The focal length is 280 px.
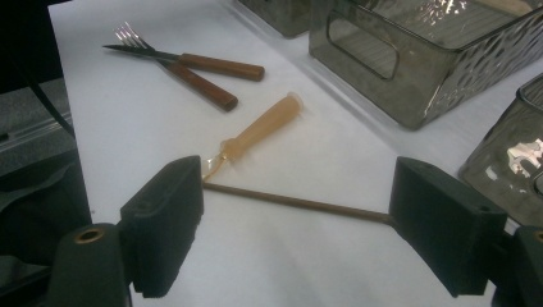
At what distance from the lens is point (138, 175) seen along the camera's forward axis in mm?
221

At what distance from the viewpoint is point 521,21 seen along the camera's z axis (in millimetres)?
196

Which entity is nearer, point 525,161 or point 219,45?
point 525,161

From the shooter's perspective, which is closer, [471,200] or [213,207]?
[471,200]

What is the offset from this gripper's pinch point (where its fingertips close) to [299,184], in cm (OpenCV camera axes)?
(1.2, 1.7, 9.6)

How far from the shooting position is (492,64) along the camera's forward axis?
8.77 inches

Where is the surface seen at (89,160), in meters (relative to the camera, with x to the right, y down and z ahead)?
(-0.154, 0.006, 0.234)

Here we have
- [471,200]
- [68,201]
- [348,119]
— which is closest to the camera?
[471,200]

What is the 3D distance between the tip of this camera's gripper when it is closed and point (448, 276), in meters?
0.061

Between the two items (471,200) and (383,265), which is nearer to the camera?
(471,200)

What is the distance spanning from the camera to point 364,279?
16.5 centimetres

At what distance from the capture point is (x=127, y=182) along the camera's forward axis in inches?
8.60

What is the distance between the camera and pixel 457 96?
0.230 metres

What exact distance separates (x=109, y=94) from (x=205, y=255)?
0.209 metres

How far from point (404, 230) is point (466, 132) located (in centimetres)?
18.9

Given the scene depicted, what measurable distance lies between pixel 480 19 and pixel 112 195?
1.451 feet

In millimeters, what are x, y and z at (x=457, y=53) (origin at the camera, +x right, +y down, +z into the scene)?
(120, -64, 177)

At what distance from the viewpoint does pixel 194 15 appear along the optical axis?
382 mm

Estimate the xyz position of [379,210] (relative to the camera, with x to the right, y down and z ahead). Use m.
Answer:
(0.075, 0.040, 0.193)

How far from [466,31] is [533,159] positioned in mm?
239

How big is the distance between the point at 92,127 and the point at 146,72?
86 millimetres

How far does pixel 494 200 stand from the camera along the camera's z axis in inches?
7.22

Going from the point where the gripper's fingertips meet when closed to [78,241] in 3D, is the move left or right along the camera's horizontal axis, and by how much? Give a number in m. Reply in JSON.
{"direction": "left", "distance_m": 0.051}

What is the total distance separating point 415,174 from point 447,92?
0.166 meters

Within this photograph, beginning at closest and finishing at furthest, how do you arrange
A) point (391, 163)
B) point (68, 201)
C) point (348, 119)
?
point (391, 163)
point (348, 119)
point (68, 201)

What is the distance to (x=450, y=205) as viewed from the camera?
0.235 feet

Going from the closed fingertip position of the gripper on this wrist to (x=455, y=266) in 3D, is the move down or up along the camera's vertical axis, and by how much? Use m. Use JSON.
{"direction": "down", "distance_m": 0.023}
